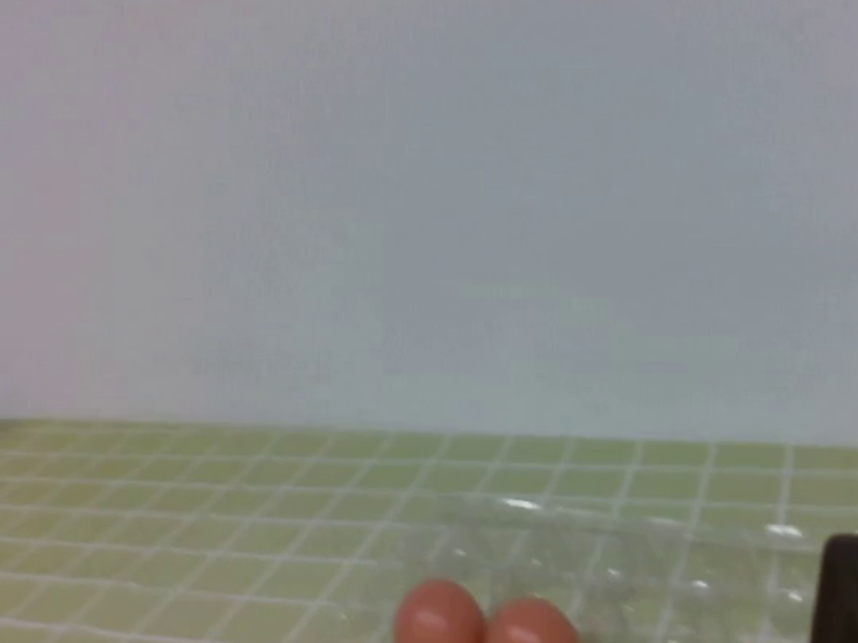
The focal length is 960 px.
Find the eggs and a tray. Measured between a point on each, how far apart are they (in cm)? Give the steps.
Eggs: at (440, 637), depth: about 42.2 cm
Tray: at (702, 570), depth: about 50.5 cm
Difference in the image plane: about 13.1 cm
Depth difference = 50.5 - 42.2 = 8.3 cm
Total distance = sqrt(difference in the image plane^2 + depth difference^2) = sqrt(13.1^2 + 8.3^2) = 15.5 cm
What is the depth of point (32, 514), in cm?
65.5
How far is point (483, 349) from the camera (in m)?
0.665
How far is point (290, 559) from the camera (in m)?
0.556
